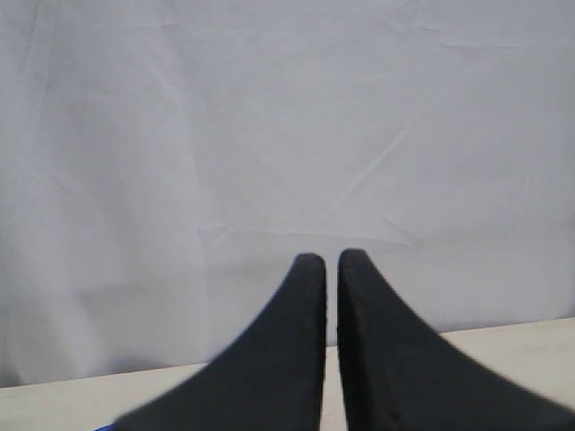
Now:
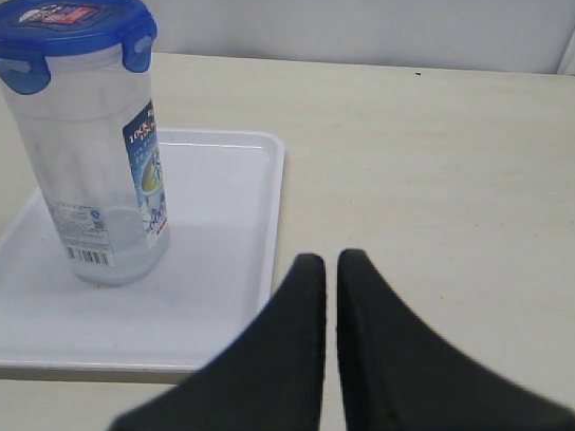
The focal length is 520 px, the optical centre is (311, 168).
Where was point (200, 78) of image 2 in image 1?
hidden
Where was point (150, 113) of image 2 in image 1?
out of view
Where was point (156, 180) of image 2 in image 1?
out of view
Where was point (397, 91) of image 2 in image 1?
hidden
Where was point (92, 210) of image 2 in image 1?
out of view
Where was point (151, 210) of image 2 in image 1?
out of view
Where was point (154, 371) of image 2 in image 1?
out of view
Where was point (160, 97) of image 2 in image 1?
hidden
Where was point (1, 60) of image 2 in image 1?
out of view
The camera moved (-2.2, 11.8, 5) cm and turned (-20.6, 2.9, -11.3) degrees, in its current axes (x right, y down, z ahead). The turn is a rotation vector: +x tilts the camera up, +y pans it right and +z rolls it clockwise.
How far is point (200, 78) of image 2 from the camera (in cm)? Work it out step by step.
Match in image 1: hidden, so can't triangulate
Depth ≈ 64.5 cm
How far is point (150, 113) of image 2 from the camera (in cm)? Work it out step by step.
Match in image 1: out of view, so can't triangulate
Depth ≈ 32.5 cm
